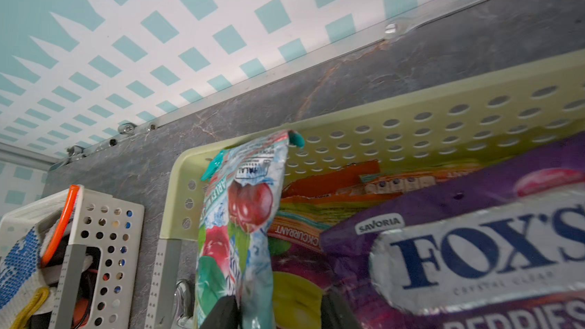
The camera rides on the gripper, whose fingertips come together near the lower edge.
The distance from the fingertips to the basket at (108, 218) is 290 mm.
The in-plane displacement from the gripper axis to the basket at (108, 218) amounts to 216 mm left and 81 mm down.
